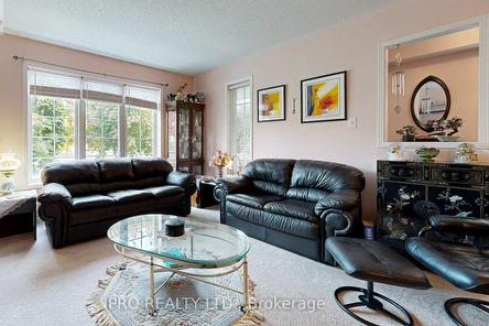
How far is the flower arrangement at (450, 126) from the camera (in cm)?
273.8
